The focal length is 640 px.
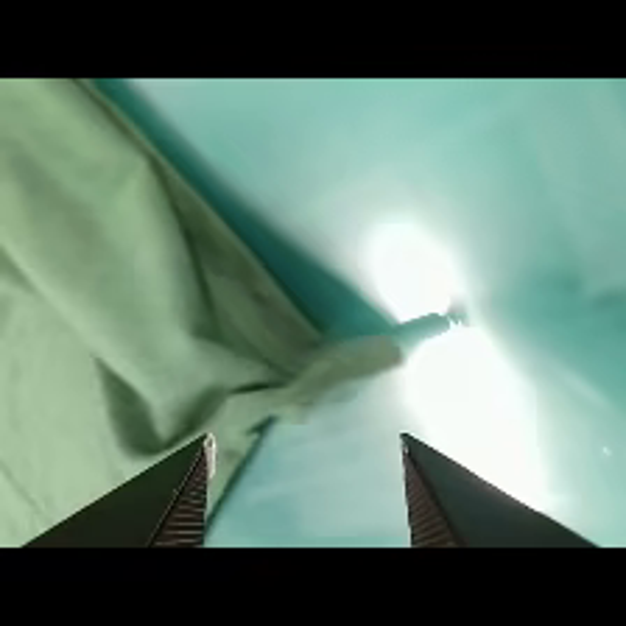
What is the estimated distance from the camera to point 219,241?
0.27 meters

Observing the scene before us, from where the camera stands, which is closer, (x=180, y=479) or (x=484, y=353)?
(x=180, y=479)

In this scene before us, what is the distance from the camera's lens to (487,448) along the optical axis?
24.1cm

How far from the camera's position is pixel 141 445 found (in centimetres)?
31.1

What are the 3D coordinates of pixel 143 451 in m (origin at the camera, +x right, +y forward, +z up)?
(-0.062, 0.310, -0.050)

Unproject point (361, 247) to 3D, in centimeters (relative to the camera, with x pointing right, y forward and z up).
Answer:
(3.4, 24.4, 3.8)

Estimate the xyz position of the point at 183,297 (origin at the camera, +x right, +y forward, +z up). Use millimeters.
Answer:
(-38, 273, 21)

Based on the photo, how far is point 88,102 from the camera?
268 mm

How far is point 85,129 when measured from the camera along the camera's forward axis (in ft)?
0.89

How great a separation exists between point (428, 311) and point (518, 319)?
32 mm

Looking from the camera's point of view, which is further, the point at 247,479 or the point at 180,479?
the point at 247,479

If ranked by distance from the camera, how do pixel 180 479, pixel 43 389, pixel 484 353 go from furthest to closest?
1. pixel 43 389
2. pixel 484 353
3. pixel 180 479

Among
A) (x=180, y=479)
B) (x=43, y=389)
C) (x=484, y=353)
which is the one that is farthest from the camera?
(x=43, y=389)

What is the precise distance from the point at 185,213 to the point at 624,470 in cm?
19.0

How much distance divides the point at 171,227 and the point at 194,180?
1.00 inches

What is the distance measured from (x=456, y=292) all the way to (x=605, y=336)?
1.96 inches

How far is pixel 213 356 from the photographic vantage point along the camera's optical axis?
10.85 inches

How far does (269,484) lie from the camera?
0.30 metres

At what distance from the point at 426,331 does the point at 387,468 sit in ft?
0.21

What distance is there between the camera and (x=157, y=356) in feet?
0.94

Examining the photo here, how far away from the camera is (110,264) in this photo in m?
0.29

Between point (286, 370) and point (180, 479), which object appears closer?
point (180, 479)

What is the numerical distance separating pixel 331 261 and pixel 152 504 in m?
0.14
